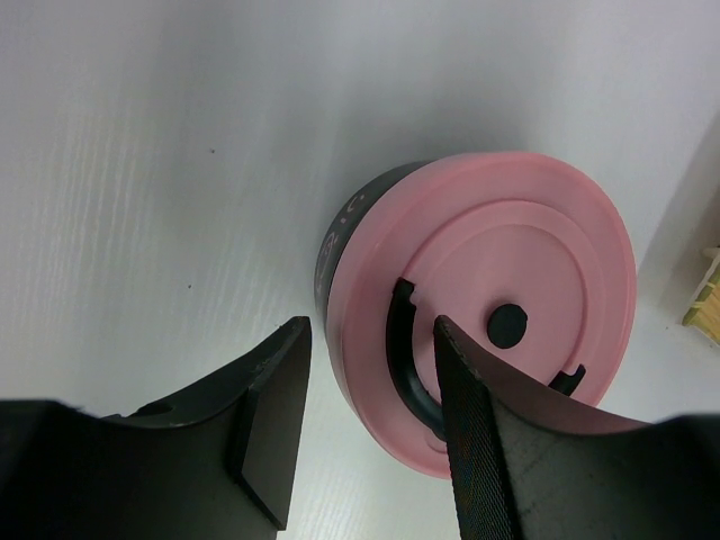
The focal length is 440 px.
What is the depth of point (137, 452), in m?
0.048
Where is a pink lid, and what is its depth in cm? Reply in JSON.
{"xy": [488, 231], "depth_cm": 14.9}
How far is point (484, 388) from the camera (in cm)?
8.5
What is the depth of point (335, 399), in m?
0.233
